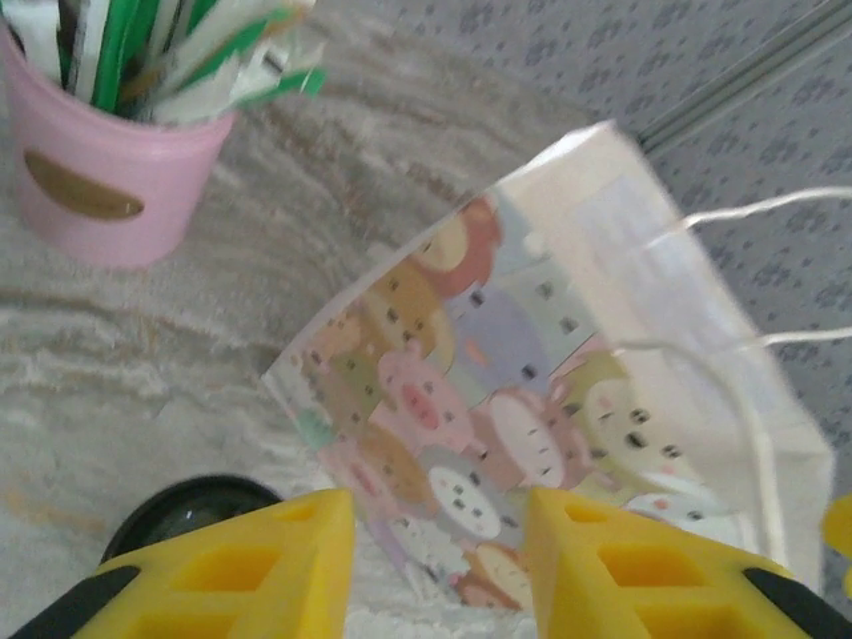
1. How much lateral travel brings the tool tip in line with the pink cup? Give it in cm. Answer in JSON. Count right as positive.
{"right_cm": -17.1}
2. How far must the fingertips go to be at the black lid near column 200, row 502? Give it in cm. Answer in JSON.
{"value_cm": 18.2}
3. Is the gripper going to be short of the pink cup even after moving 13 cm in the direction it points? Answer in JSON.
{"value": true}
